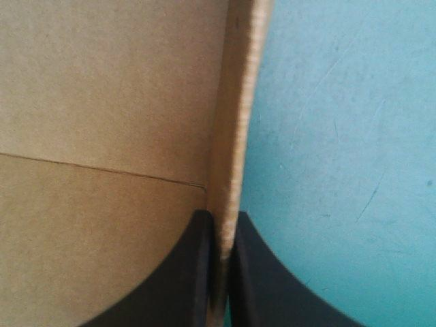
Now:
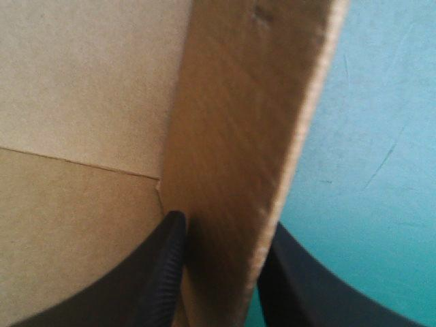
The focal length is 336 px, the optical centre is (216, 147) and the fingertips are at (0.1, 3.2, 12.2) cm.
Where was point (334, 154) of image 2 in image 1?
[331, 193]
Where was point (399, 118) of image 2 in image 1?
[379, 166]
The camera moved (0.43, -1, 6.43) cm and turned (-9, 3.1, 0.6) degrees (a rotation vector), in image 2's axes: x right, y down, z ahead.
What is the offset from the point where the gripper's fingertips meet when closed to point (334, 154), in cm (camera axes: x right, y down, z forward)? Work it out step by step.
In image 1: (331, 193)
Lens distortion: small
Without the rotation = (331, 193) rotated by (9, -3.1, -0.6) degrees = (310, 139)
Parallax in x = 310 - 334 = -24 px
Pixels from centre = 310 - 216 = 94 px
Depth = (focal length * move right - pixels from centre * move ahead) / parallax = (336 * 0.43 - 94 * 6.43) / (-24) = (144.48 - 604.42) / (-24) = -459.94 / (-24) = 19.2 cm
Right of the camera = (x - centre x) * depth / focal length = (334 - 216) * 19.2 / 336 = 6.7 cm
Down from the camera = (y - centre y) * depth / focal length = (154 - 147) * 19.2 / 336 = 0.4 cm
Offset = (right, down, depth) - fingertips = (6.7, 0.4, 19.2) - (0.1, 3.2, 12.2) = (6.6, -2.8, 7.0) cm
Between the fingers? no
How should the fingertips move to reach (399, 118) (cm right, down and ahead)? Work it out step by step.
In image 1: (379, 166)
Lens distortion: small
Without the rotation = (379, 166) rotated by (9, -3.1, -0.6) degrees = (358, 112)
Parallax in x = 358 - 399 = -41 px
Pixels from centre = 358 - 216 = 142 px
Depth = (focal length * move right - pixels from centre * move ahead) / parallax = (336 * 0.43 - 142 * 6.43) / (-41) = (144.48 - 913.06) / (-41) = -768.58 / (-41) = 18.7 cm
Right of the camera = (x - centre x) * depth / focal length = (399 - 216) * 18.7 / 336 = 10.2 cm
Down from the camera = (y - centre y) * depth / focal length = (118 - 147) * 18.7 / 336 = -1.6 cm
Offset = (right, down, depth) - fingertips = (10.2, -1.6, 18.7) - (0.1, 3.2, 12.2) = (10.1, -4.8, 6.5) cm
Between the fingers? no
